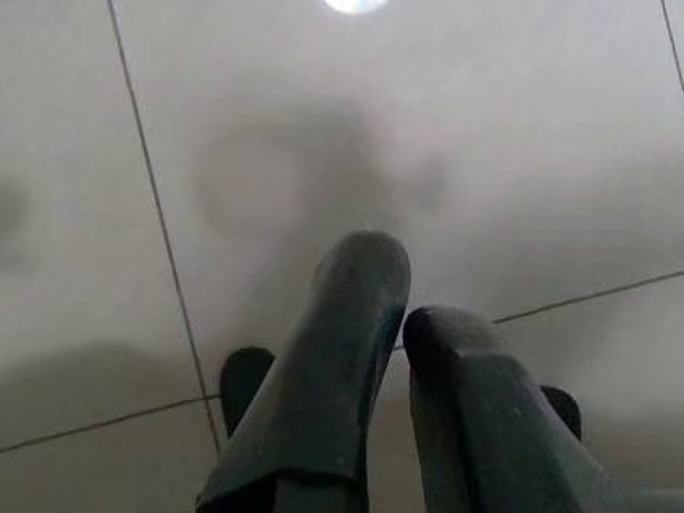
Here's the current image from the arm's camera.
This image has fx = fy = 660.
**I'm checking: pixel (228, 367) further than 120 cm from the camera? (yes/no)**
no

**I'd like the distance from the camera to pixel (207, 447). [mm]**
Estimated at 635 mm.

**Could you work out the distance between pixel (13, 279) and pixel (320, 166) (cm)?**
Straight line: 31.4 cm.

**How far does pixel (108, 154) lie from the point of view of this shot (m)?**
Close to 0.627 m.

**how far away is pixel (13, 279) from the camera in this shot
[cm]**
61.3 cm or so.

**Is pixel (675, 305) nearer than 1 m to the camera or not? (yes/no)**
yes

